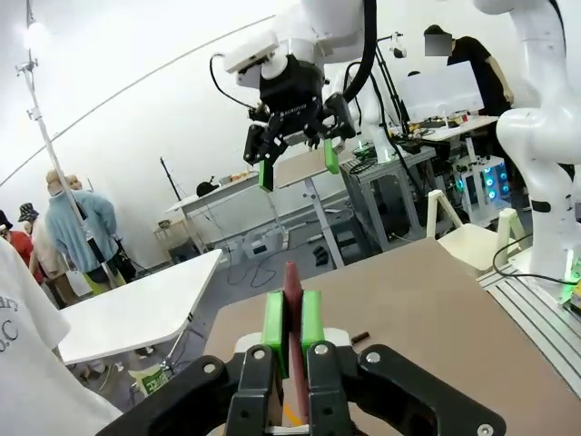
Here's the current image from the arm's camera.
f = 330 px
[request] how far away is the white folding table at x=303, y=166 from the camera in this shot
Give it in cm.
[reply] 259.7
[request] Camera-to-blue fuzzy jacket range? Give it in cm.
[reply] 215.0
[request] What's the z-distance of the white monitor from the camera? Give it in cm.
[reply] 216.0
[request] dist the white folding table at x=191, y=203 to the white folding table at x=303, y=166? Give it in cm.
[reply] 148.5
